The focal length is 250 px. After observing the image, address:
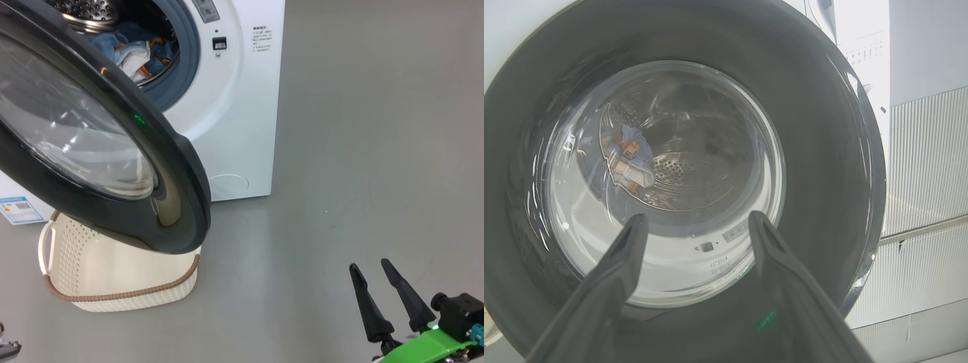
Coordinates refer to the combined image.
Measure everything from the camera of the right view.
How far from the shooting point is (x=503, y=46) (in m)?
0.291

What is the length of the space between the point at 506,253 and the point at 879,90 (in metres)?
0.537

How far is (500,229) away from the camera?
25.7 cm

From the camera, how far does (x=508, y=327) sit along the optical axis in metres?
0.234

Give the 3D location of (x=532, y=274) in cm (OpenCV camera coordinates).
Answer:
(-21.6, 10.5, 26.3)

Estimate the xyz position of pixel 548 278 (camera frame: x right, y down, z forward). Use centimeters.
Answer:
(-20.3, 11.2, 27.1)

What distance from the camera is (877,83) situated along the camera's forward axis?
384 millimetres

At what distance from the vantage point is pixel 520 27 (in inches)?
11.22

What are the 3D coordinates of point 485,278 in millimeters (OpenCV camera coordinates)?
(-257, 105, 243)

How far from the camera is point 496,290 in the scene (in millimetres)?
242

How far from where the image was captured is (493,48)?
11.45 inches

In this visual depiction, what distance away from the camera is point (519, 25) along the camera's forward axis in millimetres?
284

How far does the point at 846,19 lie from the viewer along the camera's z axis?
1.111 feet
